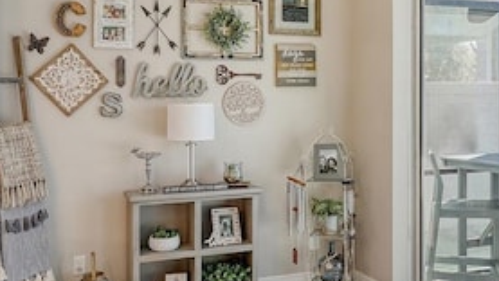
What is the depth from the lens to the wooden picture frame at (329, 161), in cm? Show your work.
Edge pixels: (329, 142), (329, 180)
Physical span parallel to the image plane ≈ 27.0 cm
Span in the image = 180 − 142 = 38 px
Focal length ≈ 550 px
Depth = focal length × physical span ÷ span in the image = 550 × 27.0 ÷ 38 = 390.8 cm
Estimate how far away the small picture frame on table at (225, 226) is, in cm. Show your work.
Edge pixels: (225, 206), (224, 246)
Physical span parallel to the image plane ≈ 26.2 cm
Span in the image = √((225 − 224)² + (246 − 206)²) = 40 px
Depth = focal length × physical span ÷ span in the image = 550 × 26.2 ÷ 40 = 360.2 cm
